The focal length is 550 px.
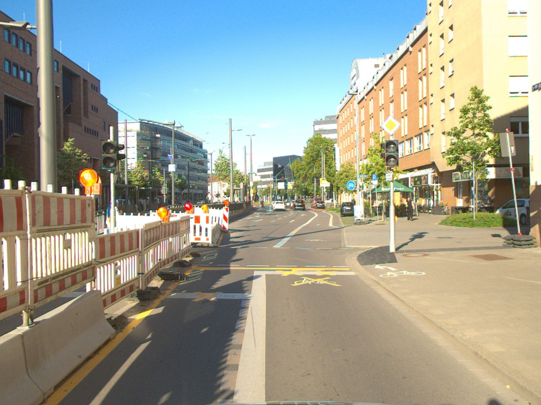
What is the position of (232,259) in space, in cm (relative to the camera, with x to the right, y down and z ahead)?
(-100, 142, 1435)

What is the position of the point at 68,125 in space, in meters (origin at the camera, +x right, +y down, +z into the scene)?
(-28.96, -10.54, 78.79)

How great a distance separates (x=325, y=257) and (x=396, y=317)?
25.0 feet

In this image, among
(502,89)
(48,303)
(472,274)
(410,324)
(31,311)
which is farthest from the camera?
(502,89)

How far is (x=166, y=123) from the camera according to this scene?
25492 millimetres

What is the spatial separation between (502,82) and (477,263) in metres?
30.7

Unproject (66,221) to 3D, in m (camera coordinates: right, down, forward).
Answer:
(-2.01, 0.18, 5.43)

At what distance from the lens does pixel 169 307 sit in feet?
25.4

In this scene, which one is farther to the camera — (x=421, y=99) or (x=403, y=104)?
(x=403, y=104)

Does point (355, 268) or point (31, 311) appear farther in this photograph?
point (355, 268)

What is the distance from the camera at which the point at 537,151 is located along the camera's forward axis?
14637 millimetres

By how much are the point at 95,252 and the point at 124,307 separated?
1.60m

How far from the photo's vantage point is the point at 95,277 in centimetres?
639

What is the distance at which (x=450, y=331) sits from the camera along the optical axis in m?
6.30

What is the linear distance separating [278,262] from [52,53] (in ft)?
22.4

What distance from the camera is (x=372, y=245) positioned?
18627 mm

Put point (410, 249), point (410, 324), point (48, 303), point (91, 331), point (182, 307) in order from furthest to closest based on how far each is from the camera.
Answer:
point (410, 249) → point (182, 307) → point (410, 324) → point (91, 331) → point (48, 303)

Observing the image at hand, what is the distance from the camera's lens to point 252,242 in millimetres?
20197

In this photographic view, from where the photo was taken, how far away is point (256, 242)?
66.4 ft

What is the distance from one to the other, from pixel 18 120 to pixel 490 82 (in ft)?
175

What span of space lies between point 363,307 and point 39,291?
188 inches

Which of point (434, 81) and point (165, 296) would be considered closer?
point (165, 296)

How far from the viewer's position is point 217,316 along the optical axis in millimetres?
7344
